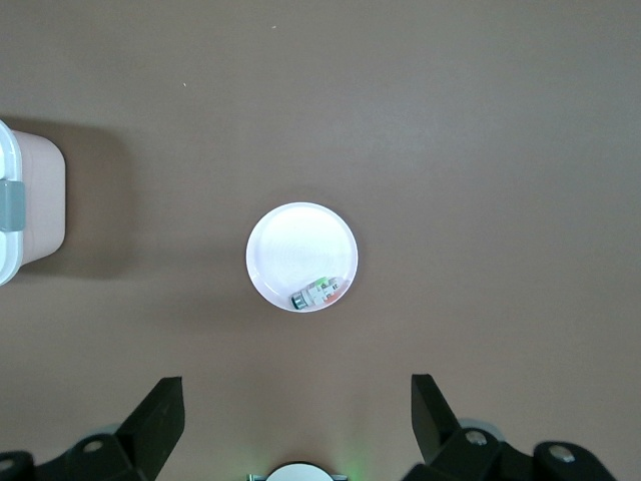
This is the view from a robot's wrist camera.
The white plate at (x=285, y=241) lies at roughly 651 mm from the camera.
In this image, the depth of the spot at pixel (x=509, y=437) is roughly 705 mm.
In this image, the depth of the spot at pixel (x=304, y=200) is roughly 644 mm.
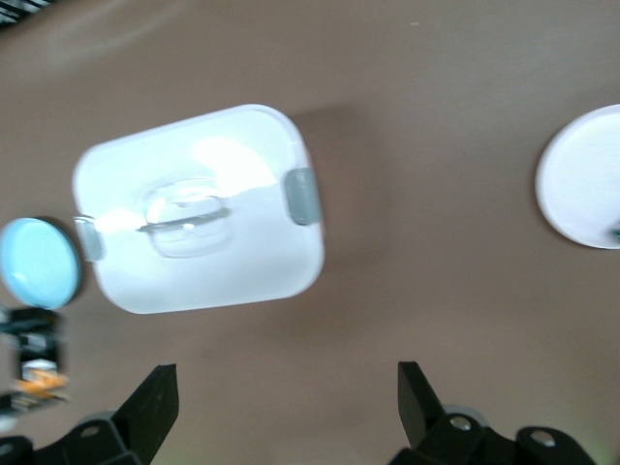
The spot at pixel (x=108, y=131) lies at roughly 663 mm from the camera.
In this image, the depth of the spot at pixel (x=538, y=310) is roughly 543 mm.
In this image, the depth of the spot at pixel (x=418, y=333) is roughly 590 mm.
